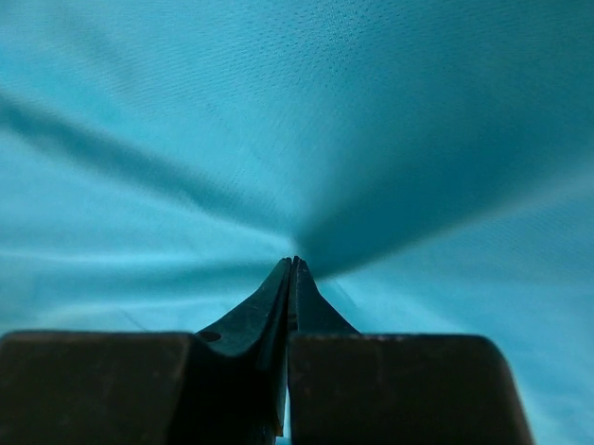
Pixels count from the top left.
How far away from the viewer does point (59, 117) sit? 0.132 meters
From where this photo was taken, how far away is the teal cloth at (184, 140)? 0.130 meters
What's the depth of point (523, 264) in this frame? 0.144 meters
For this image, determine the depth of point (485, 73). 0.098 meters
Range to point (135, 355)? 0.033 meters
